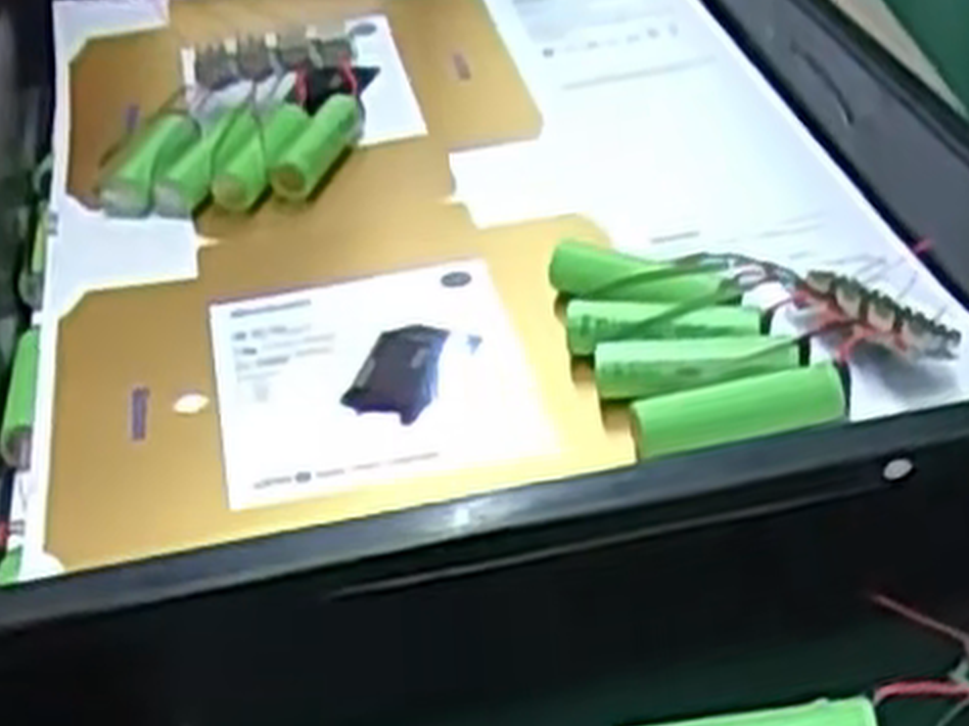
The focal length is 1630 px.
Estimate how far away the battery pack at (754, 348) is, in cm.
53.2
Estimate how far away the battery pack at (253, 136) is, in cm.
70.8
